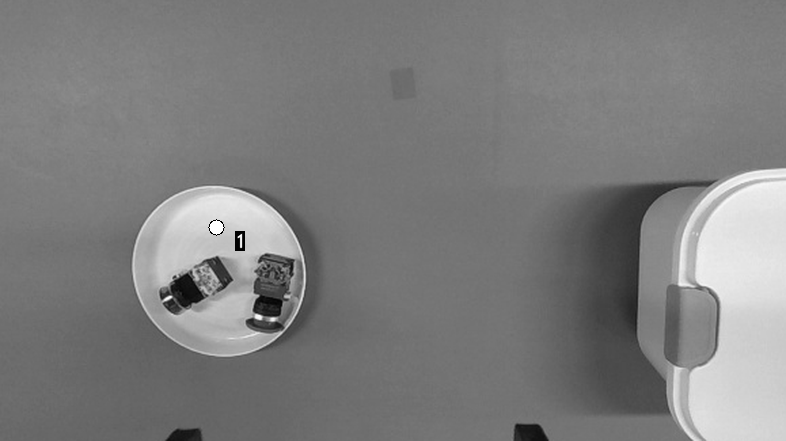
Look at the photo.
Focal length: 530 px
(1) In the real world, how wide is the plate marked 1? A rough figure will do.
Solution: 186 mm
